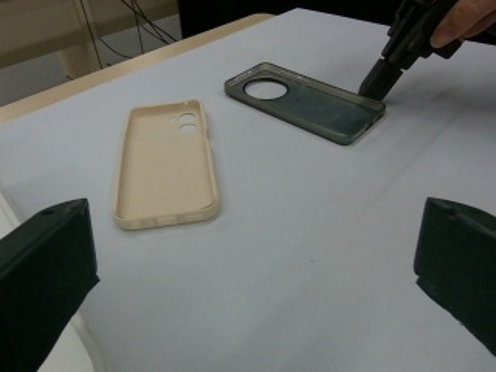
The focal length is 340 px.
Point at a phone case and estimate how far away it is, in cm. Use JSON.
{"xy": [166, 194], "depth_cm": 27.6}
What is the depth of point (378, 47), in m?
0.475
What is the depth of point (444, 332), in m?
0.184
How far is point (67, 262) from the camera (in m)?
0.078
